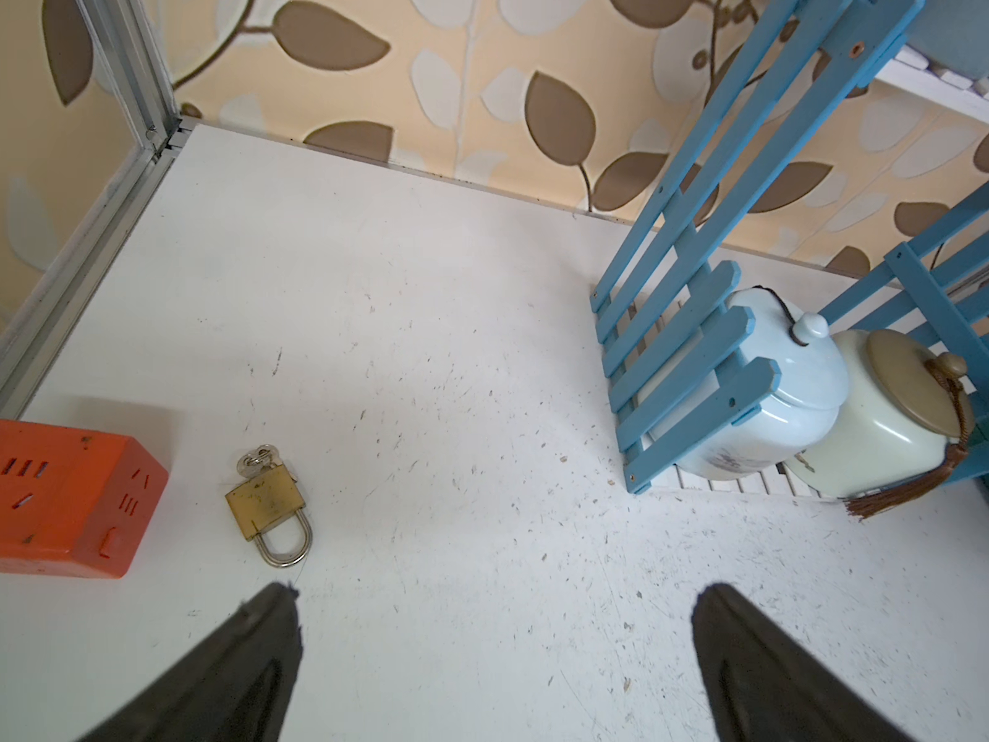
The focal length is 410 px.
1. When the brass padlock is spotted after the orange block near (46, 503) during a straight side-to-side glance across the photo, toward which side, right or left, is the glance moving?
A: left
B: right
B
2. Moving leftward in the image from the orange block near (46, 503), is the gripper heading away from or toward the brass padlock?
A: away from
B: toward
A
